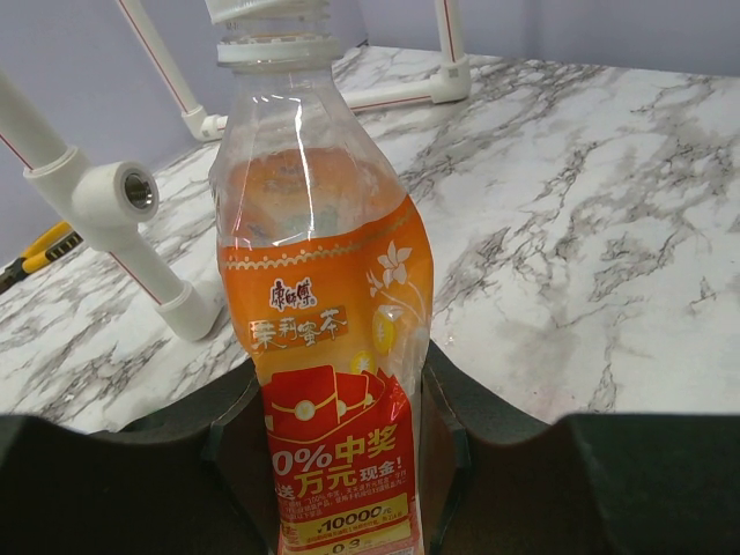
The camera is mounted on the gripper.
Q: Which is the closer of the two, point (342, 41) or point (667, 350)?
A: point (667, 350)
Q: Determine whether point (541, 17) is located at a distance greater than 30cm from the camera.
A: yes
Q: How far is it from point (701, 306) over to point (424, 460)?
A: 27.5cm
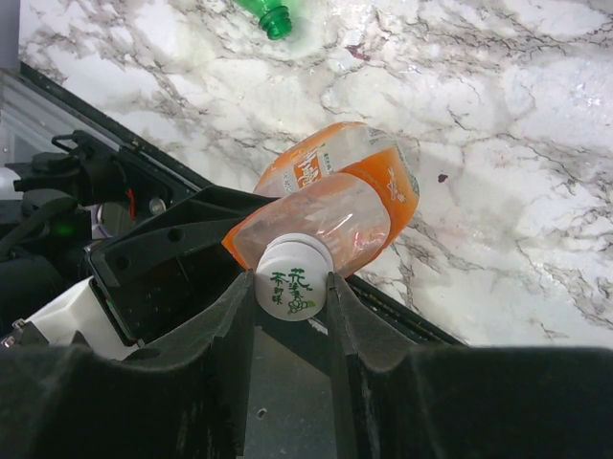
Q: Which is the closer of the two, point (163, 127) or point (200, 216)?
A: point (200, 216)
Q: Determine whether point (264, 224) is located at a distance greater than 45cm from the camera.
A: no
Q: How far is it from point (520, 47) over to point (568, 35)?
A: 3.3cm
